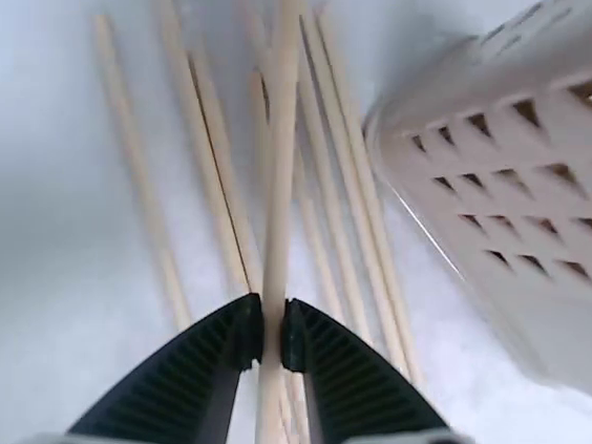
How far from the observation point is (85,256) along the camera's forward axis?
6.67 inches

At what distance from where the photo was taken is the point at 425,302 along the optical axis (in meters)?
0.209

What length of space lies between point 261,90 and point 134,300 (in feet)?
0.306

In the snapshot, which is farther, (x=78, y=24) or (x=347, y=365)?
(x=78, y=24)

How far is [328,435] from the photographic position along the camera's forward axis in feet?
0.272

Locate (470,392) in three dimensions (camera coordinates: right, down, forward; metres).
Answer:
(0.078, 0.076, 0.217)

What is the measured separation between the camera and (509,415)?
224 mm

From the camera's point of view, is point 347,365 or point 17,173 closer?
point 347,365

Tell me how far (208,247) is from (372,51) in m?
0.103

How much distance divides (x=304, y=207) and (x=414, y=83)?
68 millimetres

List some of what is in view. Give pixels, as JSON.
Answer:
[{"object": "single chopstick", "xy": [279, 191]}]

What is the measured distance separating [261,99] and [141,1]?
0.055m

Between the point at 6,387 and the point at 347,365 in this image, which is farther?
the point at 6,387

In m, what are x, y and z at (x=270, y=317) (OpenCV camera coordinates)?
(-0.007, 0.027, 0.133)

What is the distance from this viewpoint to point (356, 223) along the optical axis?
198mm

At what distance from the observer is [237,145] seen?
18.3 cm

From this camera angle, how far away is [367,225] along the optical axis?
0.656ft

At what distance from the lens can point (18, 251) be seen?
6.43 inches
